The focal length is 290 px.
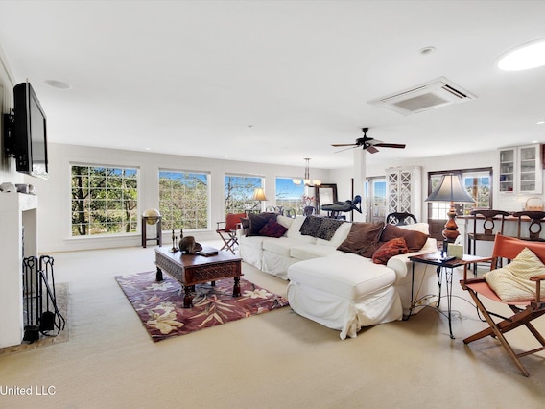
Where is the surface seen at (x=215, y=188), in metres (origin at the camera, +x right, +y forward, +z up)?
(-1.65, 8.30, 0.46)

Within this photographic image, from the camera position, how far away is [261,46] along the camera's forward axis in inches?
90.1

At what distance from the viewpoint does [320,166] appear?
1018 centimetres

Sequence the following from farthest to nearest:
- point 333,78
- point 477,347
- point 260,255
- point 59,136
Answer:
point 59,136 → point 260,255 → point 333,78 → point 477,347

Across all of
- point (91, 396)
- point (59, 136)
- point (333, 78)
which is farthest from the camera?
point (59, 136)

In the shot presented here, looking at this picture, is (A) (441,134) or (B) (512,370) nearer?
(B) (512,370)

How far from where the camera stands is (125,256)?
5.82 meters

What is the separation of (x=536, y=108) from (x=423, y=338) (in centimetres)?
350

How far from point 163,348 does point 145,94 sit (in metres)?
2.73

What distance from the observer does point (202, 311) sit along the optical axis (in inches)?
118

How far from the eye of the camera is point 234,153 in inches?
285

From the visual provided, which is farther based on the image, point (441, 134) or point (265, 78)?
point (441, 134)

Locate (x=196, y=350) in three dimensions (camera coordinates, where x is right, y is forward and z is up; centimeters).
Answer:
(-60, 226, -115)

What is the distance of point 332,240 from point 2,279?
3555 millimetres

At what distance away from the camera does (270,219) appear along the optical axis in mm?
5342

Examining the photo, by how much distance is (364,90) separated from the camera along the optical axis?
3.18 metres

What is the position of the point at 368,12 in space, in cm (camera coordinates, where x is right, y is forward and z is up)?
(63, 185, 125)

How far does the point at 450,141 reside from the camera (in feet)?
18.8

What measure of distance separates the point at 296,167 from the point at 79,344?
8548 mm

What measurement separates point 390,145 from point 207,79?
306 cm

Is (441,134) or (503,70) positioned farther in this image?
(441,134)

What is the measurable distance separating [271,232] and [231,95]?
8.11 feet

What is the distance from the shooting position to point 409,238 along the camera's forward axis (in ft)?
10.5
